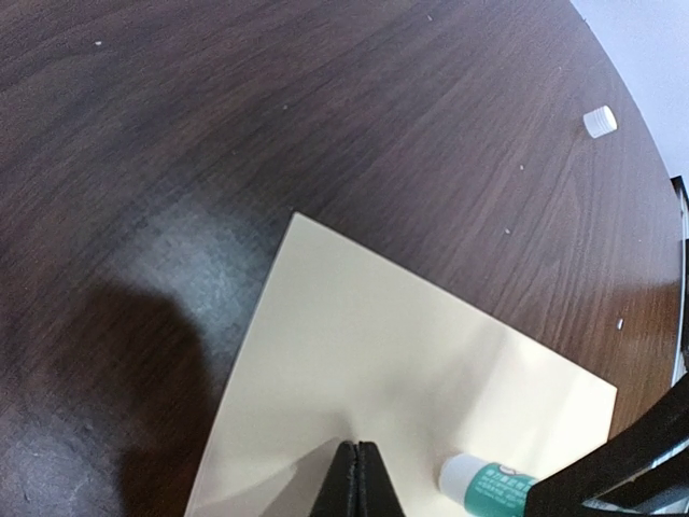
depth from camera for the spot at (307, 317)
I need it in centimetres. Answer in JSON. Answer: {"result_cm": 9.9}
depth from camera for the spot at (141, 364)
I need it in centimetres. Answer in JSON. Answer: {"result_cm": 7.6}
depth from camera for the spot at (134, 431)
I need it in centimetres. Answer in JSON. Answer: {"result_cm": 7.2}
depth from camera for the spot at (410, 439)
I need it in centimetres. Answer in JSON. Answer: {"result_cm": 10.7}
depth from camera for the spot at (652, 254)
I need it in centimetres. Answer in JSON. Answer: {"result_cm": 26.5}
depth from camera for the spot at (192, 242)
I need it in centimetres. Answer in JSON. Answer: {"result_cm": 8.7}
